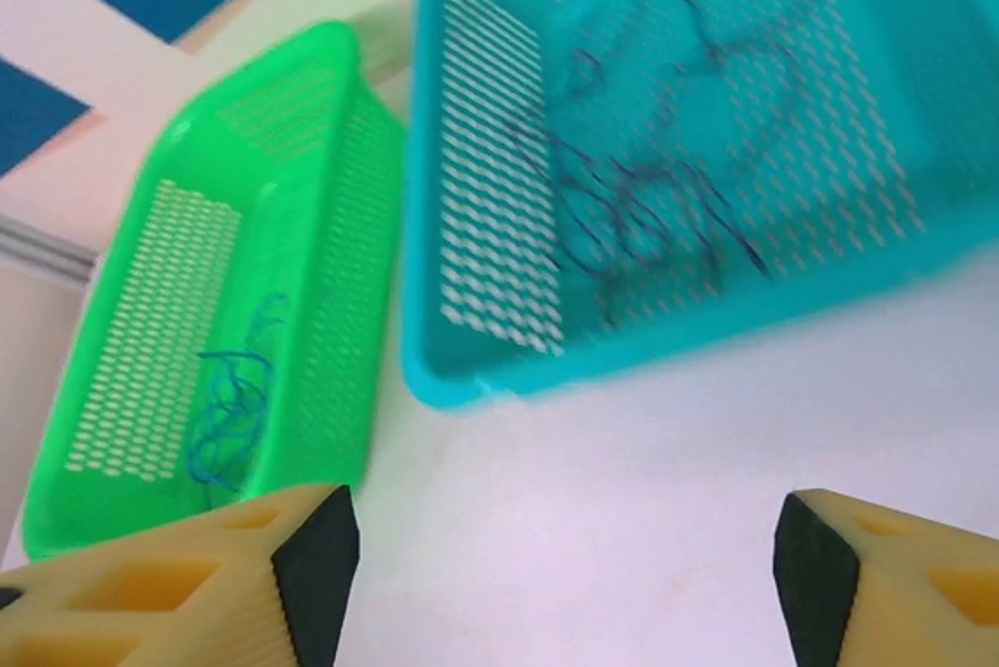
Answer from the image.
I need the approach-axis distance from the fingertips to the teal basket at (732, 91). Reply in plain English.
The forward distance from the fingertips along the gripper's axis to the teal basket at (732, 91) is 0.33 meters.
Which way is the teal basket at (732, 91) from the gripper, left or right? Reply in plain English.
From the hand's current position, the teal basket at (732, 91) is to the right.
